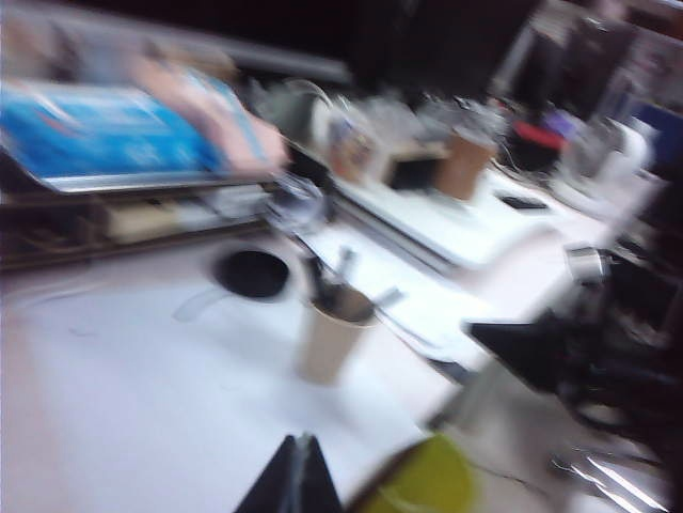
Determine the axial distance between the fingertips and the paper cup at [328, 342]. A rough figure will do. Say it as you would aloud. thirty-one centimetres
